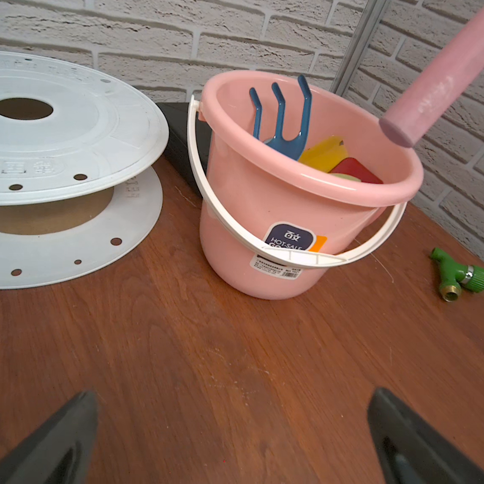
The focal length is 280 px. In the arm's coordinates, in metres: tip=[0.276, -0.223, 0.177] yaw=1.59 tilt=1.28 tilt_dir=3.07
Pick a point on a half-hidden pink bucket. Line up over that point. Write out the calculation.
Half-hidden pink bucket: at (284, 215)
Going straight down, the gripper lands at: (172, 482)
Error right in the picture ~ 0.053 m
Error up in the picture ~ 0.146 m
Picture right, in the arm's axes = (cos(yaw), sin(yaw)) = (cos(1.59), sin(1.59)) = (-0.019, 1.000)
Picture up, in the arm's axes = (-sin(yaw), cos(yaw)) = (-1.000, -0.019)
Move = error right * picture right + error up * picture up = 0.053 * (-0.019, 1.000) + 0.146 * (-1.000, -0.019) = (-0.147, 0.050) m
New position = tip + move = (0.276, -0.223) + (-0.147, 0.050) = (0.129, -0.173) m
Distance to move = sqrt((-0.147)**2 + 0.050**2) = 0.155 m
Lined up before moving (within 0.02 m)? 0.155 >= 0.02, so no
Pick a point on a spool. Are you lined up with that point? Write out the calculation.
Spool: at (2, 150)
Going straight down, the gripper lands at: (172, 482)
Error right in the picture ~ -0.189 m
Error up in the picture ~ 0.197 m
Picture right, in the arm's axes = (cos(yaw), sin(yaw)) = (cos(1.59), sin(1.59)) = (-0.019, 1.000)
Picture up, in the arm's axes = (-sin(yaw), cos(yaw)) = (-1.000, -0.019)
Move = error right * picture right + error up * picture up = -0.189 * (-0.019, 1.000) + 0.197 * (-1.000, -0.019) = (-0.193, -0.193) m
New position = tip + move = (0.276, -0.223) + (-0.193, -0.193) = (0.083, -0.416) m
Distance to move = sqrt((-0.193)**2 + (-0.193)**2) = 0.273 m
Lined up (within 0.02 m)? 0.273 >= 0.02, so no
